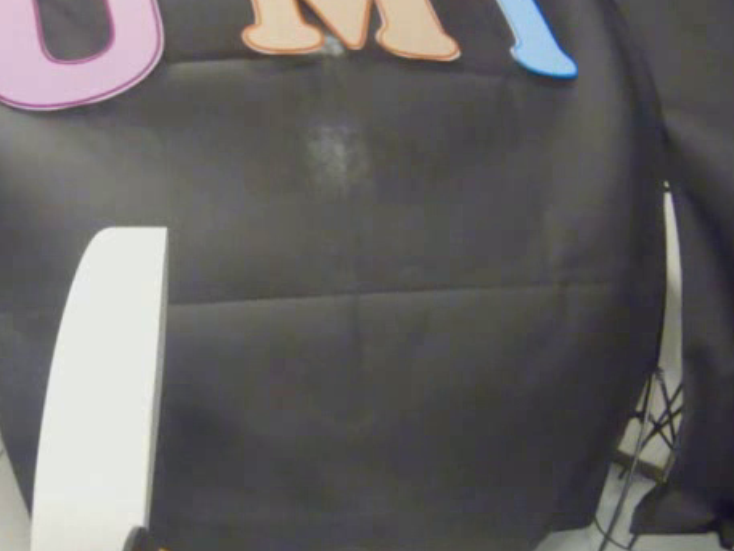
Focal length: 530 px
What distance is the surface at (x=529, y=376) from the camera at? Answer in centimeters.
81.9
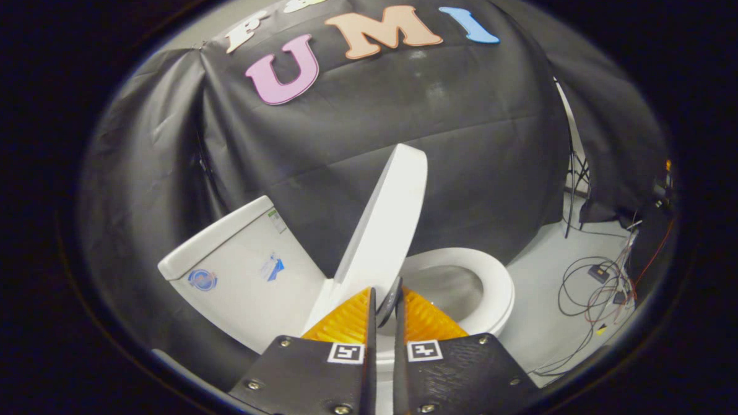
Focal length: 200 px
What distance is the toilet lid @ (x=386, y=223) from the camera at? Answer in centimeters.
13.9
